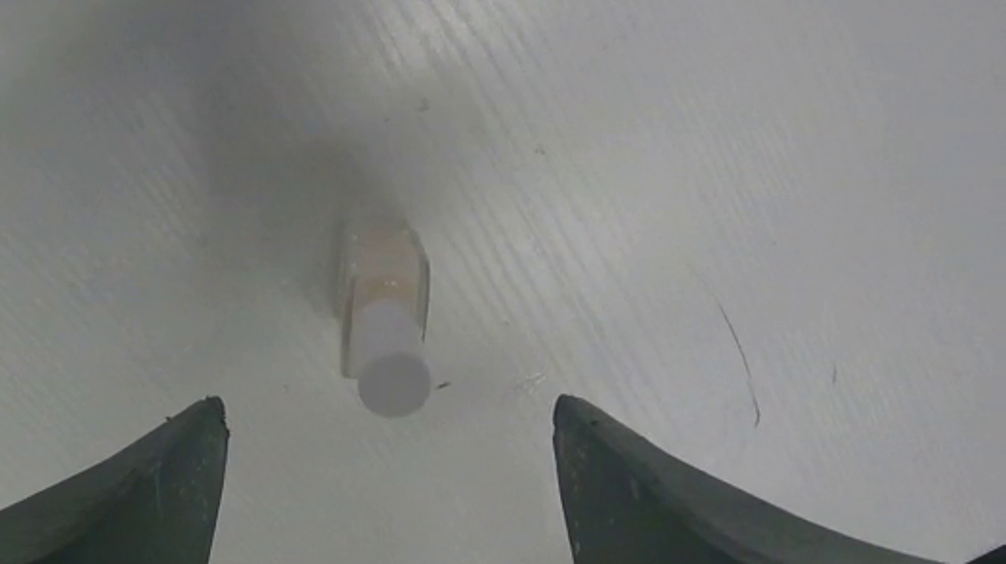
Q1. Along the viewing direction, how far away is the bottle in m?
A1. 0.19 m.

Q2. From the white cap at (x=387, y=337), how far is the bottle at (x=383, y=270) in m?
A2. 0.03 m.

